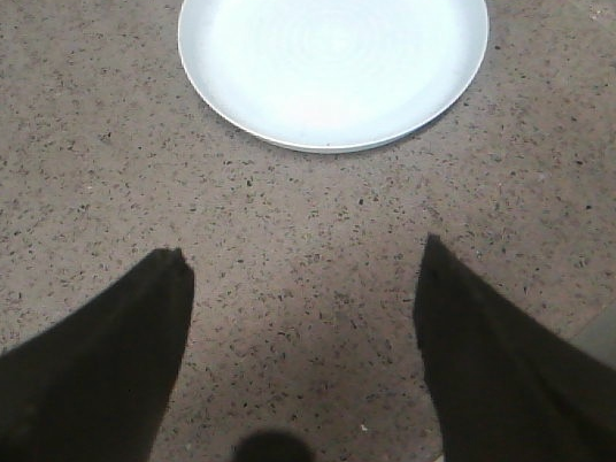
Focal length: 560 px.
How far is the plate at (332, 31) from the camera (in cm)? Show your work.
Physical size ≈ 18.3 cm
Edge pixels: (178, 33), (487, 33)
Apparent size = 487 − 178 = 309 px
Distance from the camera = focal length × physical size ÷ apparent size = 560 × 18.3 ÷ 309 = 33.2 cm
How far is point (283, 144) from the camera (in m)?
0.296
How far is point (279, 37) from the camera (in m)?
0.355
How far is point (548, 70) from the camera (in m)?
0.334
